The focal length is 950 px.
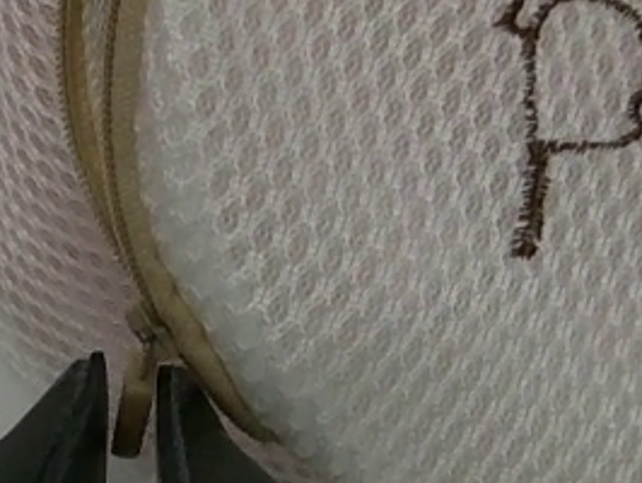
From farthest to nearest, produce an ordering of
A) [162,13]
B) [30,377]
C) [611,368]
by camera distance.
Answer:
[30,377] → [611,368] → [162,13]

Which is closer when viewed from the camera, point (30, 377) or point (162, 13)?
point (162, 13)

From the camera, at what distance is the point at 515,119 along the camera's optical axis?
0.442 ft

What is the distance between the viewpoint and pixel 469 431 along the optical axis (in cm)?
13.9

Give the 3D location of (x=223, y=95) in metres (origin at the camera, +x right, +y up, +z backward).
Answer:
(-0.013, 0.019, -0.124)

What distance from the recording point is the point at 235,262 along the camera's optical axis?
0.13m

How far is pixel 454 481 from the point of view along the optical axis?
140 millimetres

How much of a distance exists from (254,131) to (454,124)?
0.03m

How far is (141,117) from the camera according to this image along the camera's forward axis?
12.3 centimetres

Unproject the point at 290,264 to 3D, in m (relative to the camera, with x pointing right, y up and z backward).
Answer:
(-0.004, -0.003, -0.129)

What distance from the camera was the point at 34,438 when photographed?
0.10 metres

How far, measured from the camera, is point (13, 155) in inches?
5.98

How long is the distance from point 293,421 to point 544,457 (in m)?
0.04

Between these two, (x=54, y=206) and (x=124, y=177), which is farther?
(x=54, y=206)

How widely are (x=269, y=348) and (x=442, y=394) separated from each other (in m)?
0.03

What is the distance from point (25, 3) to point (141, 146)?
0.03 metres

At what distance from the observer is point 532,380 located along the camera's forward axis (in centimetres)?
14.0

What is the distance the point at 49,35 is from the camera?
0.13 m

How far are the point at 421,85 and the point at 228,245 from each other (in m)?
0.03

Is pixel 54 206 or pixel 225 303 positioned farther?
pixel 54 206

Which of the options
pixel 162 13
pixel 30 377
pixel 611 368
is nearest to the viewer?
pixel 162 13

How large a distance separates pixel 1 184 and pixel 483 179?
0.265 ft

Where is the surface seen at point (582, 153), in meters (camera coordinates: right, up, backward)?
(0.036, 0.012, -0.138)
